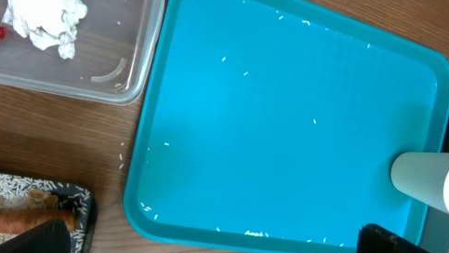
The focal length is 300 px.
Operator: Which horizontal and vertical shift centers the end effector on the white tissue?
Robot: Left by 5.7 inches, up by 1.9 inches.
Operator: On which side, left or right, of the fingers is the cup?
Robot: Right.
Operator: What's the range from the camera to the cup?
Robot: 13.2 inches.
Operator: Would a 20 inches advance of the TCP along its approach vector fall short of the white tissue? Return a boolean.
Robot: False
